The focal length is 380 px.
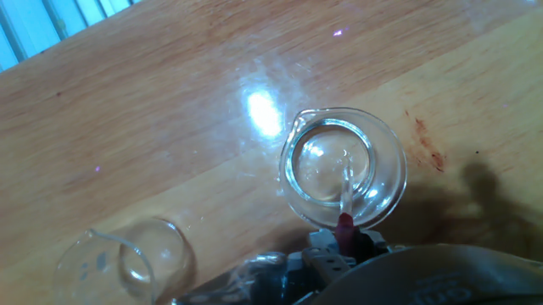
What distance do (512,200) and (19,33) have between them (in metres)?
0.468

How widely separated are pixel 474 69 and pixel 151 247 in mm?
328

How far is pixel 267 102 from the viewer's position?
1.128 feet

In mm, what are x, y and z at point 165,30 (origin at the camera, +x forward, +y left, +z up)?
(347, 101, 112)

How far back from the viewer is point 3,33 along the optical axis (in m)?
0.355

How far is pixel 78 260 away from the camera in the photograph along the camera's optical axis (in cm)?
35.4

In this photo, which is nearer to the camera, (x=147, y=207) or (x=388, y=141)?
(x=388, y=141)

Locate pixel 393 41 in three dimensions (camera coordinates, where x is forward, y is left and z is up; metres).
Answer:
(0.339, -0.102, 0.099)

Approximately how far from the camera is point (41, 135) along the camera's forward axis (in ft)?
1.159

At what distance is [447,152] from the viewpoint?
1.109ft

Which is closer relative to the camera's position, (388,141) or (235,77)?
(388,141)

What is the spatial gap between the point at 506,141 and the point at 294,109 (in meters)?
0.186

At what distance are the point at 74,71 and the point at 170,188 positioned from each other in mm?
138

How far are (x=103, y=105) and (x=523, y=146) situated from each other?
1.228ft

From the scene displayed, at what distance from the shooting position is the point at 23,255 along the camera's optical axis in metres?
0.356

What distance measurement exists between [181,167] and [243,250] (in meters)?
0.094

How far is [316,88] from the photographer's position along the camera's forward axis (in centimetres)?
34.2

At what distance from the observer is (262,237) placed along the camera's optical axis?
346mm

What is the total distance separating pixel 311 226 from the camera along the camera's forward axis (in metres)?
0.344

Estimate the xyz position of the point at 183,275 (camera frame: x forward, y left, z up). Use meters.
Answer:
(0.350, 0.085, -0.110)
